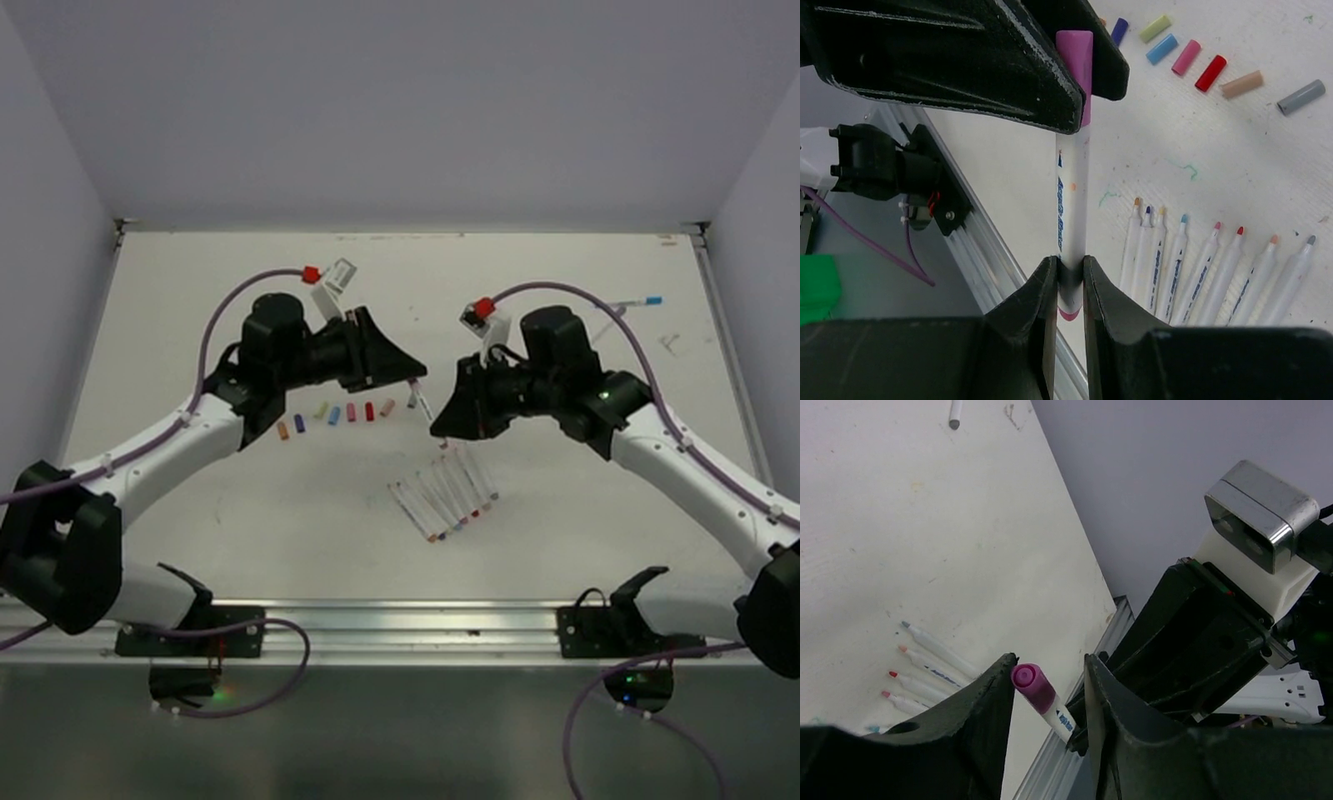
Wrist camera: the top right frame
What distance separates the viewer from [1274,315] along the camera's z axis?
26.0cm

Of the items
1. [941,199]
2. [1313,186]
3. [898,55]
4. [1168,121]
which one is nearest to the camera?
[898,55]

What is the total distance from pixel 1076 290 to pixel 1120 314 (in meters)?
0.062

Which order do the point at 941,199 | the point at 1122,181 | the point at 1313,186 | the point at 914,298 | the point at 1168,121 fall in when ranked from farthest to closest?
the point at 914,298 > the point at 941,199 > the point at 1122,181 > the point at 1168,121 > the point at 1313,186

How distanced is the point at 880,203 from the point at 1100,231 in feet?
1.619

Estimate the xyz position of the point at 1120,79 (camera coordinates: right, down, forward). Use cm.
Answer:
(1.7, -4.5, 11.7)

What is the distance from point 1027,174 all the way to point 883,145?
0.622 feet

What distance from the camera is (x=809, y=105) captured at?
0.620 m

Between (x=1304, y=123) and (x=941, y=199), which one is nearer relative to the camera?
(x=1304, y=123)

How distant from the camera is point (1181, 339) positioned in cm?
3.6

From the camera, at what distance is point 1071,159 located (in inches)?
4.80

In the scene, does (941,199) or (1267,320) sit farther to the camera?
(941,199)

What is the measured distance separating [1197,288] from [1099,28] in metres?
0.248

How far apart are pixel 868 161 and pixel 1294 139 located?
0.451m

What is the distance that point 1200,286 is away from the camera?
29.1 centimetres

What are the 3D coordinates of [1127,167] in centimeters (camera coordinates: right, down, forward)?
(5.6, -3.9, 34.0)

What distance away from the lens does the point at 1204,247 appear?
11.40 inches

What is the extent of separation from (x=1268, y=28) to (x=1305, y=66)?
0.153 ft

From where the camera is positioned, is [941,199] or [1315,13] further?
[941,199]

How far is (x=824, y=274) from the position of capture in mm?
701

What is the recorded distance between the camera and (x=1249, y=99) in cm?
27.7

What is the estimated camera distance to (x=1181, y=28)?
313 mm

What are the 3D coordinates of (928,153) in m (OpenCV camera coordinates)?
(-0.235, -0.084, 0.531)
